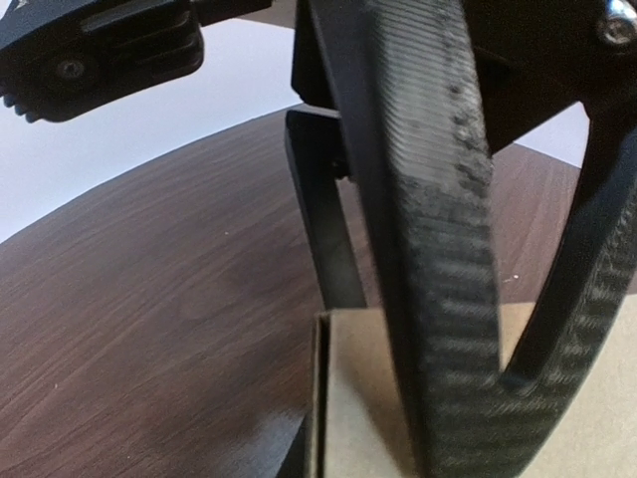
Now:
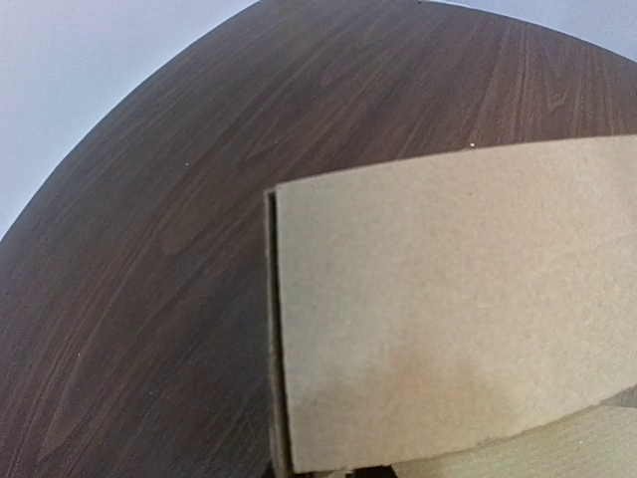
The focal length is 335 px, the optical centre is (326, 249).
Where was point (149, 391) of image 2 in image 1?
[127, 455]
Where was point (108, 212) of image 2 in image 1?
[133, 254]
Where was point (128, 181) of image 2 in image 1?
[162, 231]
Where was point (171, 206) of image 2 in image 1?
[202, 270]
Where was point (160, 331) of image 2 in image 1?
[158, 394]
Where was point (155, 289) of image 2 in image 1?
[164, 349]
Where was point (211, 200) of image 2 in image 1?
[246, 277]
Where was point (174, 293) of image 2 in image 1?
[185, 360]
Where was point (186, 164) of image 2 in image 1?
[227, 233]
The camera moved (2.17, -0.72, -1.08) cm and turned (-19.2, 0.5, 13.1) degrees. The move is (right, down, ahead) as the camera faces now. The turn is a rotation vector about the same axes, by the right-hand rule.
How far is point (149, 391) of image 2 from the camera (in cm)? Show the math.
Match in image 1: (127, 455)
Lens distortion: too large to triangulate
Depth: about 14.9 cm
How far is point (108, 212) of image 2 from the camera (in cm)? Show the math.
Match in image 1: (133, 254)
Lens distortion: too large to triangulate
Depth: about 22.2 cm
